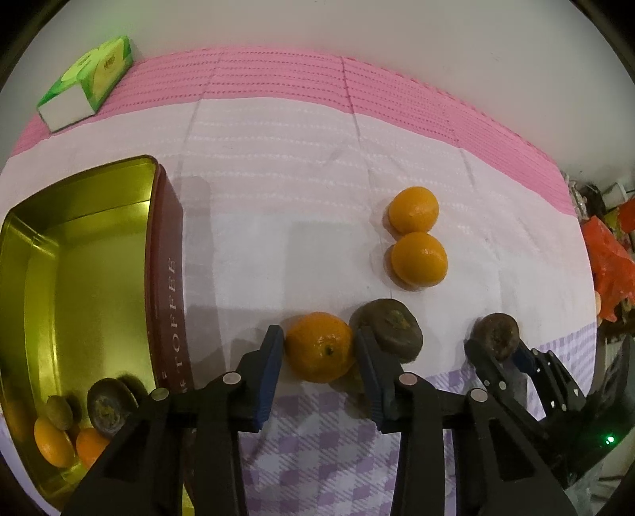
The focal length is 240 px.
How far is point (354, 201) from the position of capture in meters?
0.174

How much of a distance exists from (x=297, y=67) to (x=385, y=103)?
0.113 m

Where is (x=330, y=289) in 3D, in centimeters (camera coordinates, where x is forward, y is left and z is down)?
(15.2, -0.7, 1.3)

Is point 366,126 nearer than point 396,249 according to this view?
No

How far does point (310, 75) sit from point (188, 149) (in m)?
0.168

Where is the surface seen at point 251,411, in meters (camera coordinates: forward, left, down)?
(0.064, 0.021, 0.045)

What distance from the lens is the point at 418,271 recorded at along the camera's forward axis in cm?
14.3

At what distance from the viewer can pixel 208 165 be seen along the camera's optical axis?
0.516 ft

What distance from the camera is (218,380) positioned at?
7.4cm

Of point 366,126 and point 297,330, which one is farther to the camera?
point 366,126

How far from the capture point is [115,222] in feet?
0.415

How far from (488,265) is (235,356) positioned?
22.4 cm

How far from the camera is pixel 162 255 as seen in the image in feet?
0.330

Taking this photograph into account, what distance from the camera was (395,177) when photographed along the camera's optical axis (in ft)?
0.630

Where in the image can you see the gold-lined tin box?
(99,254)

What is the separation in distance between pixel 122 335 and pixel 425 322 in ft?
0.672

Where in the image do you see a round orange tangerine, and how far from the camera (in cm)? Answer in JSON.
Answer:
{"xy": [319, 346], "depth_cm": 11.3}

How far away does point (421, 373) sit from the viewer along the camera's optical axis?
0.149 meters

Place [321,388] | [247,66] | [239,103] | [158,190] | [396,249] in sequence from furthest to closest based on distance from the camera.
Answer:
[247,66] > [239,103] > [396,249] > [321,388] > [158,190]
